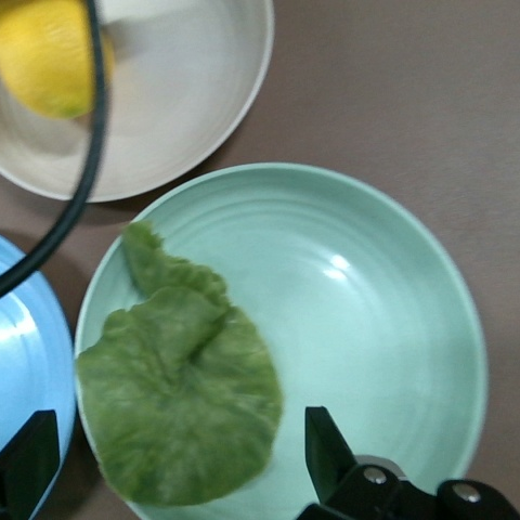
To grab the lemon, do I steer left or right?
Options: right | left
left
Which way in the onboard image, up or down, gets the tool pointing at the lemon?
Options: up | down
up
